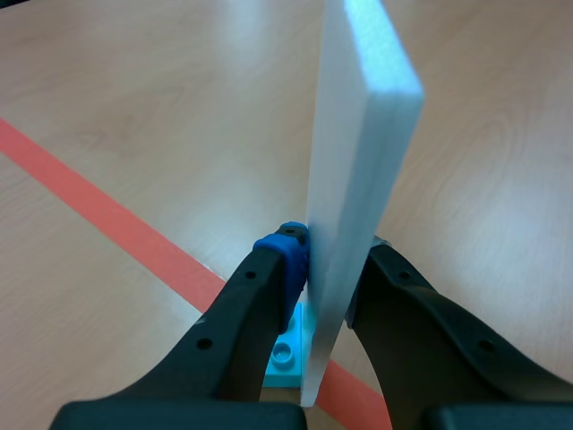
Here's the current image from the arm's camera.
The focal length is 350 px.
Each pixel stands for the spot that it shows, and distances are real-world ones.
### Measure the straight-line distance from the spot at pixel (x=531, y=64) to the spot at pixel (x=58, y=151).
Approx. 40.4 centimetres.

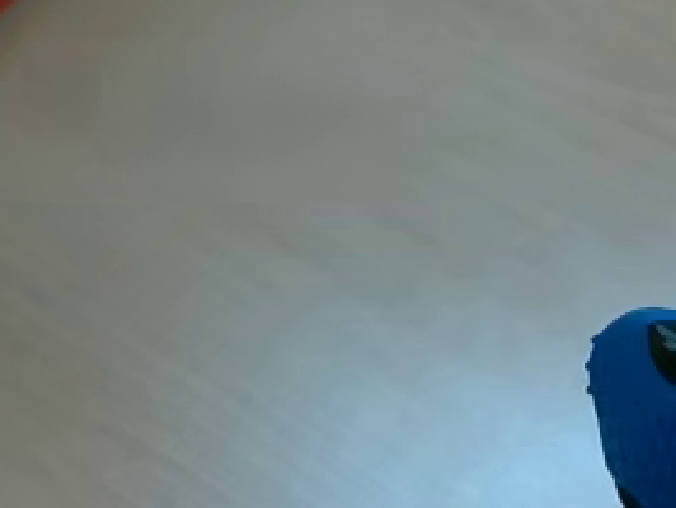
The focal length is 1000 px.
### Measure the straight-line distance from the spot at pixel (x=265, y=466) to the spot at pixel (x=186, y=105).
Approx. 13.1 centimetres.

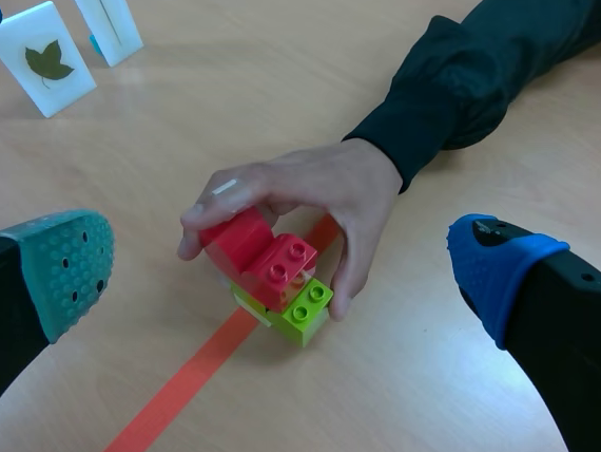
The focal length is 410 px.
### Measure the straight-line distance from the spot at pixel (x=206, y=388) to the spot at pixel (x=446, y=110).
Approx. 26.2 centimetres.

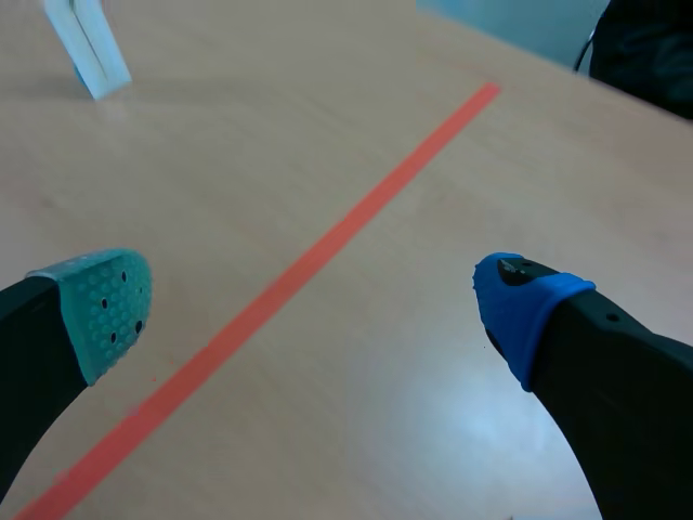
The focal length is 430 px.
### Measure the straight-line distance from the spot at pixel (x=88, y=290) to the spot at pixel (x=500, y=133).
Approx. 43.9 centimetres.

